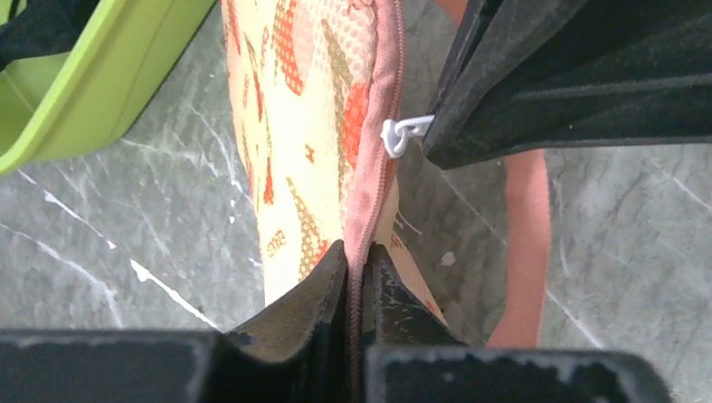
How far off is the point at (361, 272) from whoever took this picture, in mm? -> 120 mm.
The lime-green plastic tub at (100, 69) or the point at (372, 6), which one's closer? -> The point at (372, 6).
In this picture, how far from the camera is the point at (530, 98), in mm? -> 100 mm.
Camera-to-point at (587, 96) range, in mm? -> 103 mm.
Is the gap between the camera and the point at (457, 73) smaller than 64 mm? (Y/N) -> N.
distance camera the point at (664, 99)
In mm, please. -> 98 mm.
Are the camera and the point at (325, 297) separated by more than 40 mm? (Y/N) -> Y.
